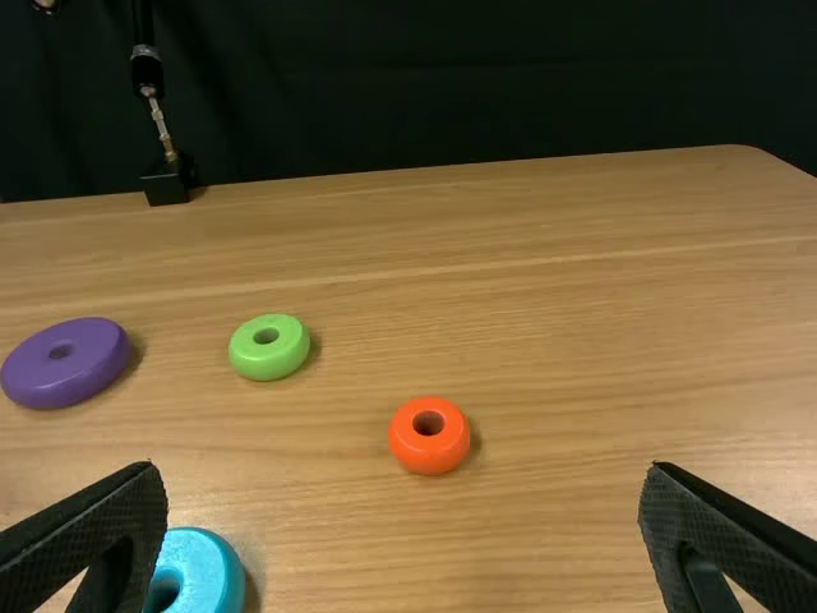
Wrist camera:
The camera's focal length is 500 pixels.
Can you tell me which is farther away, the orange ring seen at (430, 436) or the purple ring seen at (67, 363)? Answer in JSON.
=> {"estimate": "purple ring"}
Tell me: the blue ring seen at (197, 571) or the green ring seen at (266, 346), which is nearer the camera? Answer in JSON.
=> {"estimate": "blue ring"}
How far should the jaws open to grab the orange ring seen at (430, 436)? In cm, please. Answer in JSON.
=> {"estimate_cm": 4.2}
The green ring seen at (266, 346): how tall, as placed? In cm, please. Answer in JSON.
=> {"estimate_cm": 2.1}
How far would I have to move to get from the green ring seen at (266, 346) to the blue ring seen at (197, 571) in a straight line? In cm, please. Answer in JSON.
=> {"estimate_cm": 14.2}
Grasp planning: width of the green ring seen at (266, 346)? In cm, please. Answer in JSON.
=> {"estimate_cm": 5.2}
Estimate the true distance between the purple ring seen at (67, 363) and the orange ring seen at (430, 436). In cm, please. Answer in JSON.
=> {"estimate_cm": 24.2}
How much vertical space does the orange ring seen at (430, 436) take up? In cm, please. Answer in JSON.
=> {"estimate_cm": 2.2}
